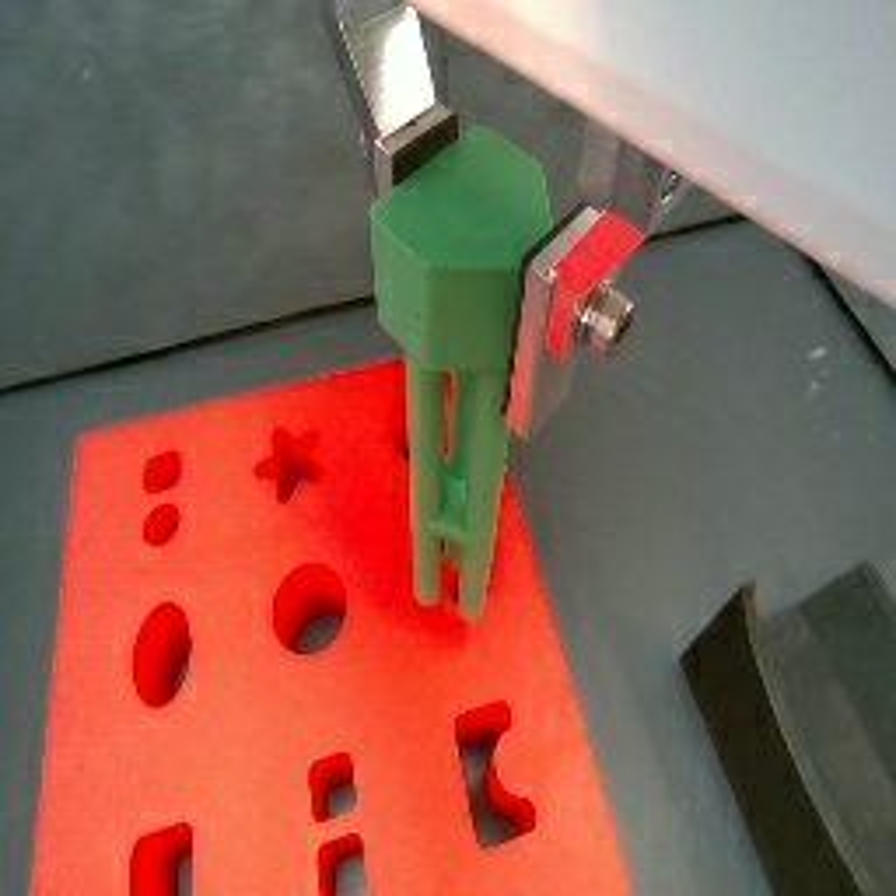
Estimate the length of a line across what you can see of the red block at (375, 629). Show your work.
True size ≈ 23.2 cm
Edges: (61, 629), (554, 629)
Size in pixels = 554 - 61 = 493 px
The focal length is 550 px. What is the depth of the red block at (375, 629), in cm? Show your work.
Distance from the camera = focal length × true size / size in pixels = 550 × 23.2 / 493 = 25.9 cm
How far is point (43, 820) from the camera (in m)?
0.22
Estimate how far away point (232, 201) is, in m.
0.38
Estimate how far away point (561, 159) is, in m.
0.42
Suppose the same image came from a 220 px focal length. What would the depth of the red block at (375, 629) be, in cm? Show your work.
Distance from the camera = focal length × true size / size in pixels = 220 × 23.2 / 493 = 10.4 cm
